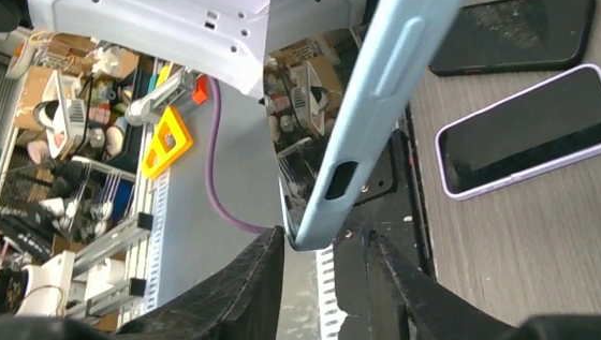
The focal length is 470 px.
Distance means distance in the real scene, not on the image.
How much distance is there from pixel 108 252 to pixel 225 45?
2.026ft

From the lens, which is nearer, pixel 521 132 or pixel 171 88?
pixel 521 132

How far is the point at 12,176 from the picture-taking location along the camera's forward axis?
10.548 ft

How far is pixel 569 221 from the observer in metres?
0.342

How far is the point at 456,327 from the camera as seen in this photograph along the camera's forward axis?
7.1 centimetres

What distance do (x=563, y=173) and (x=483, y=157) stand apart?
0.068 m

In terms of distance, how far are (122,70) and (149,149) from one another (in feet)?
7.703

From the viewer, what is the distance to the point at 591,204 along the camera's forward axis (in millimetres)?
334

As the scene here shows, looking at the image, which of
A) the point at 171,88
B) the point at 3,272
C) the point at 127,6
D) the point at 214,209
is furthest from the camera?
the point at 3,272

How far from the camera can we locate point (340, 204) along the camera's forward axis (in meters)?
0.117

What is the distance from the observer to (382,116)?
0.276 feet

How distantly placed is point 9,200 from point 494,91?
3.374m

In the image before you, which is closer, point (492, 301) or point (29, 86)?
point (492, 301)

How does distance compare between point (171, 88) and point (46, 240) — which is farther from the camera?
point (46, 240)

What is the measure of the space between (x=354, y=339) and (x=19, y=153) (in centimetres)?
352.0

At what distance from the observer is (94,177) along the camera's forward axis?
2689 mm

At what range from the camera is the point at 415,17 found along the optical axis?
6.4 centimetres

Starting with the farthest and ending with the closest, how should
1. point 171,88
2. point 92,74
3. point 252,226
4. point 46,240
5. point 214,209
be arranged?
point 92,74 > point 46,240 > point 171,88 > point 214,209 > point 252,226

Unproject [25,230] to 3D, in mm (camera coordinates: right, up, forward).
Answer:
(-1438, -318, 2514)

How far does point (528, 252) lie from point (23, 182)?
337.0 centimetres

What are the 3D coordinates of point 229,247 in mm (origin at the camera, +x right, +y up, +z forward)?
(-97, -107, 644)

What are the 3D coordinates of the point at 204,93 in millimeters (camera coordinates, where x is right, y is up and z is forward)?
(-165, 132, 827)

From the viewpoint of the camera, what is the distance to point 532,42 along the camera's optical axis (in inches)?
15.91
